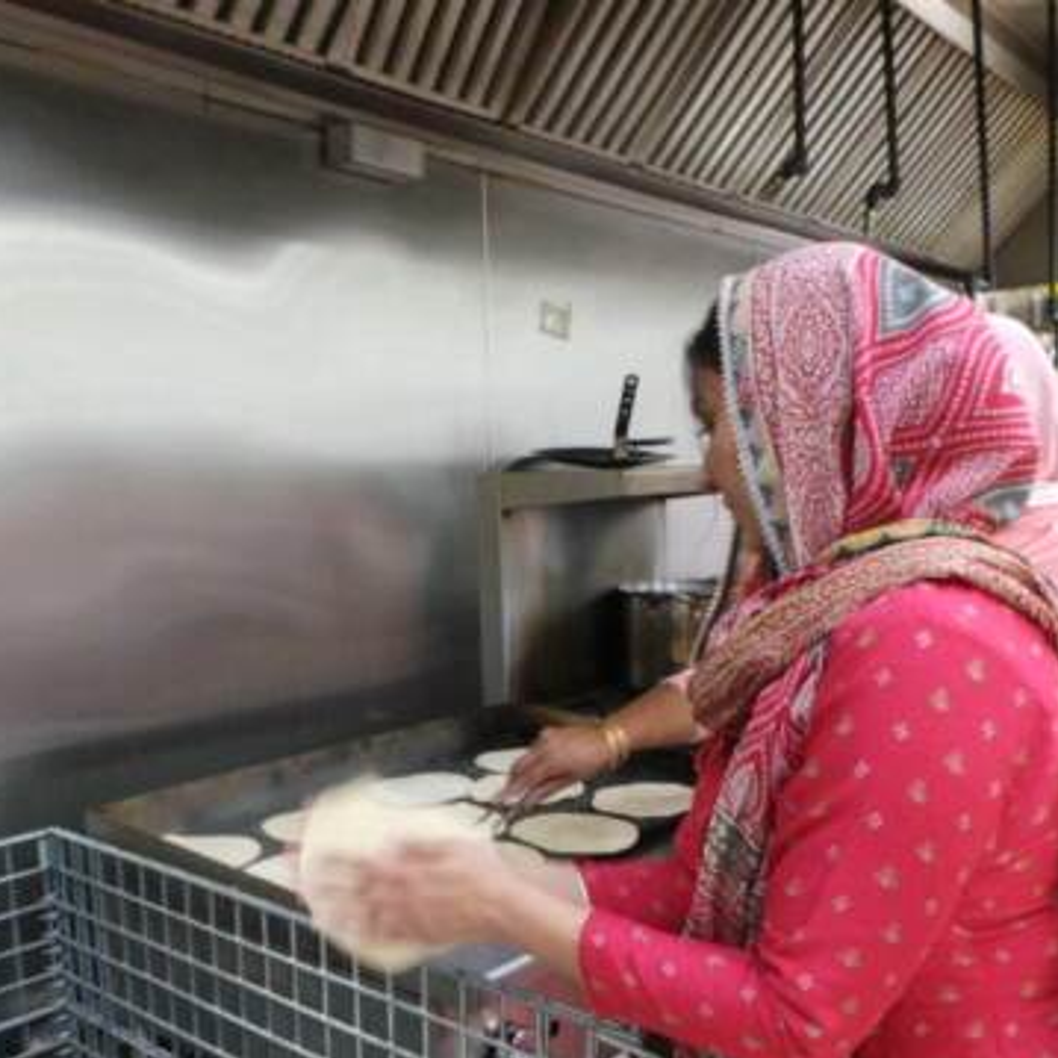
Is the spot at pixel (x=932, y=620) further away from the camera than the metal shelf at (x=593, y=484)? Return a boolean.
False
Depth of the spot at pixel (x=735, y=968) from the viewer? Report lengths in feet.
4.1 feet.
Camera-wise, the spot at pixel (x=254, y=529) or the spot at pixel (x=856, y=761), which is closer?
The spot at pixel (x=856, y=761).
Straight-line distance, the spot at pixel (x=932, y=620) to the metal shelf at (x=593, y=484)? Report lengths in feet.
4.8 feet.
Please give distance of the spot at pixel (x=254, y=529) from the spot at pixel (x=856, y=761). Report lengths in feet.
5.0 feet.
